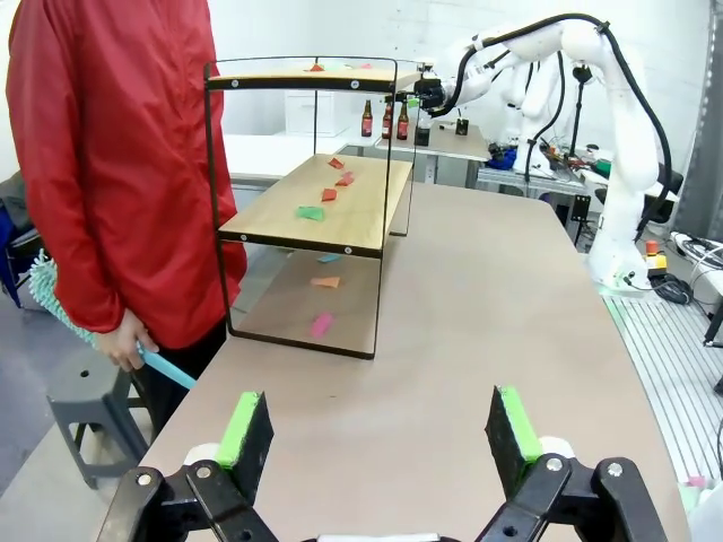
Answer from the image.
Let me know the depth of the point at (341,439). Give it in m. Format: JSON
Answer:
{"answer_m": 0.414}
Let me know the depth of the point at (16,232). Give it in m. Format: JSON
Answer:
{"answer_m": 1.562}
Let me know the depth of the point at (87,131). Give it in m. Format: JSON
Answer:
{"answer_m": 0.479}
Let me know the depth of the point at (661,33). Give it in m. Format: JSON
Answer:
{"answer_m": 2.416}
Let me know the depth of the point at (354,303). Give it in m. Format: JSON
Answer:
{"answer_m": 0.639}
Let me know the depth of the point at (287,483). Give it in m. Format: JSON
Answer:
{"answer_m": 0.361}
